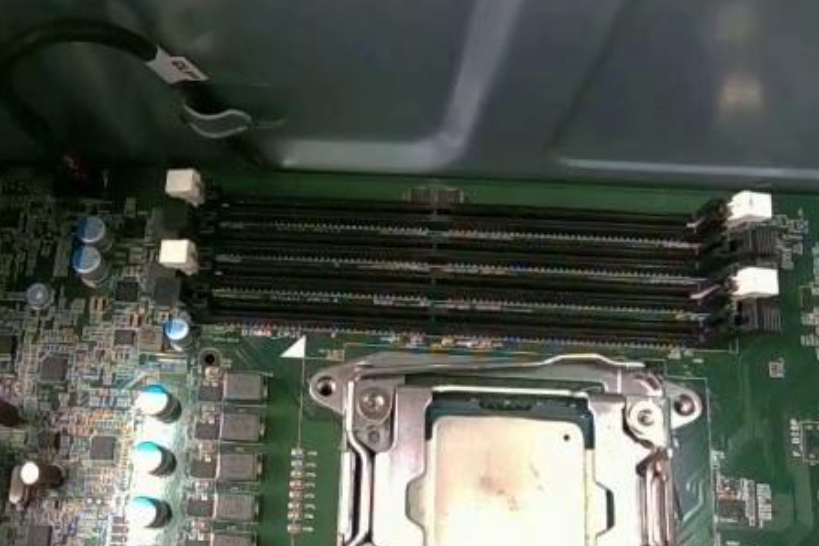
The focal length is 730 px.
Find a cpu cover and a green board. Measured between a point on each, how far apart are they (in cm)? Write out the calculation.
Cpu cover: pixel (383, 475), depth ≈ 18.3 cm
Green board: pixel (797, 475), depth ≈ 18.5 cm
Gap in the image plane ≈ 10.7 cm
Depth gap = 18.5 - 18.3 = 0.2 cm
Straight-line distance = √(gap in the image plane² + depth gap²) = √(10.7² + 0.2²) = 10.7 cm
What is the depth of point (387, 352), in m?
0.20
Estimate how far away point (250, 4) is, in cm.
15.2
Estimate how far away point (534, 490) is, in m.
0.18
